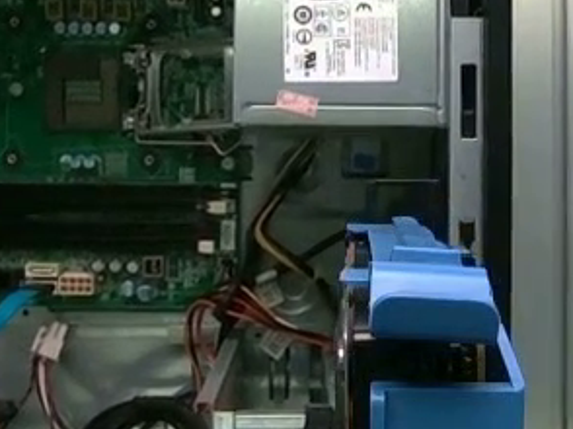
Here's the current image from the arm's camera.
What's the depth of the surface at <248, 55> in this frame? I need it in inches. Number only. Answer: 11.2
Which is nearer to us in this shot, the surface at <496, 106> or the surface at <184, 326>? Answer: surface at <496, 106>
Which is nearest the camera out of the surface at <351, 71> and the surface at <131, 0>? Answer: surface at <351, 71>
